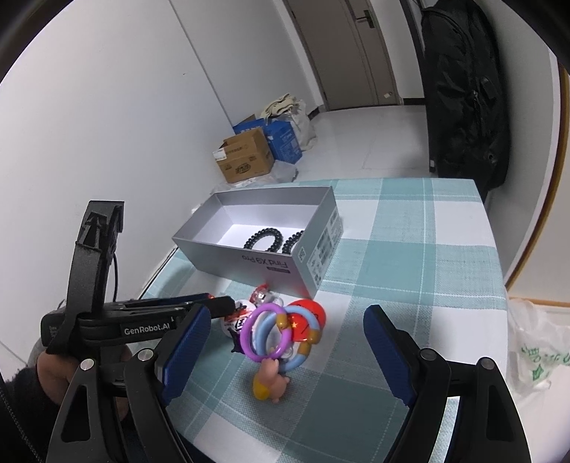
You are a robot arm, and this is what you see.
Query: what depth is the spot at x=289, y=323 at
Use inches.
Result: About 7 in
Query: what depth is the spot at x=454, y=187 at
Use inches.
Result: About 9 in
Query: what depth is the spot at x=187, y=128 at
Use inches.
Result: About 41 in
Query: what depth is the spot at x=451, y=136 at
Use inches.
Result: About 13 in
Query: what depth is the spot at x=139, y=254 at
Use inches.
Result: About 36 in
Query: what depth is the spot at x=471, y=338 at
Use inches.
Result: About 4 in
